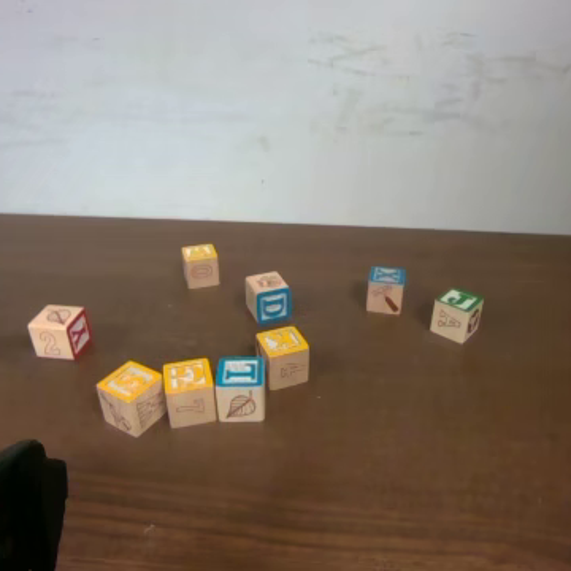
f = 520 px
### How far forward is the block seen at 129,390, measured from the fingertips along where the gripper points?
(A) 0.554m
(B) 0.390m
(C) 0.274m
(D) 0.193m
D

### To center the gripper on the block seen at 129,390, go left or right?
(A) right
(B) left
B

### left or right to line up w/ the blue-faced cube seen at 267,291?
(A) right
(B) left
B

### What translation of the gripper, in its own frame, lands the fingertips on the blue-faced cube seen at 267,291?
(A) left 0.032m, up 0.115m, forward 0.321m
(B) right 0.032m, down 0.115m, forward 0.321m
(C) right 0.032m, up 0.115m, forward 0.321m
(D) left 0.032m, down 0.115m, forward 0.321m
D

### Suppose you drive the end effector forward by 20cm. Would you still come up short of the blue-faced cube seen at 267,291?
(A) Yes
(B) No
A

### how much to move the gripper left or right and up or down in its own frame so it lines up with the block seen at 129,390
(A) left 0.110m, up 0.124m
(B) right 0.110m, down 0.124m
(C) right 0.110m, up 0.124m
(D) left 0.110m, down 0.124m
D

